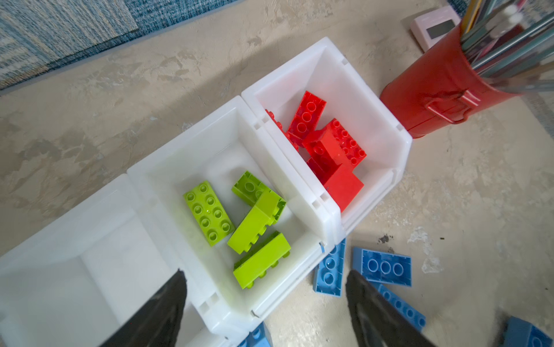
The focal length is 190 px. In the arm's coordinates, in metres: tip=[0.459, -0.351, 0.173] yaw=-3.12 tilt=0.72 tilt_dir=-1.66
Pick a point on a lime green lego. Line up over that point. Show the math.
Lime green lego: pixel (264, 257)
Where the gripper would land: (253, 245)
Gap right in the image ≈ 0.011 m
Gap up in the image ≈ -0.008 m
Image right, in the arm's axes = (cos(yaw), sin(yaw)) = (cos(-3.12), sin(-3.12)) = (-1.000, -0.022)
Image up, in the arm's axes = (-sin(yaw), cos(yaw)) = (0.022, -1.000)
Move = gap right × image right + gap up × image up = 0.011 × (-1.000, -0.022) + (-0.008) × (0.022, -1.000) = (-0.011, 0.008) m
Target = tip + move = (0.459, -0.351) + (-0.011, 0.008) = (0.448, -0.343) m
Distance to move = √((-0.011)² + 0.008²) = 0.014 m
Lined up already (within 0.02 m)? 0.014 < 0.02, so yes
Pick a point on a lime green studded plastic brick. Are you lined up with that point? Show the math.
Lime green studded plastic brick: pixel (202, 201)
Where the gripper would land: (253, 245)
Gap right in the image ≈ -0.058 m
Gap up in the image ≈ 0.046 m
Image right, in the arm's axes = (cos(yaw), sin(yaw)) = (cos(-3.12), sin(-3.12)) = (-1.000, -0.022)
Image up, in the arm's axes = (-sin(yaw), cos(yaw)) = (0.022, -1.000)
Move = gap right × image right + gap up × image up = -0.058 × (-1.000, -0.022) + 0.046 × (0.022, -1.000) = (0.059, -0.045) m
Target = tip + move = (0.459, -0.351) + (0.059, -0.045) = (0.518, -0.396) m
Distance to move = √(0.059² + (-0.045)²) = 0.074 m
Lined up (within 0.02 m)? 0.074 ≥ 0.02, so no
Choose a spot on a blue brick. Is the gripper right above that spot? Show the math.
Blue brick: pixel (383, 268)
Where the gripper would land: (253, 245)
Gap right in the image ≈ 0.159 m
Gap up in the image ≈ -0.027 m
Image right, in the arm's axes = (cos(yaw), sin(yaw)) = (cos(-3.12), sin(-3.12)) = (-1.000, -0.022)
Image up, in the arm's axes = (-sin(yaw), cos(yaw)) = (0.022, -1.000)
Move = gap right × image right + gap up × image up = 0.159 × (-1.000, -0.022) + (-0.027) × (0.022, -1.000) = (-0.160, 0.024) m
Target = tip + move = (0.459, -0.351) + (-0.160, 0.024) = (0.299, -0.327) m
Distance to move = √((-0.160)² + 0.024²) = 0.162 m
Lined up (within 0.02 m)? 0.162 ≥ 0.02, so no
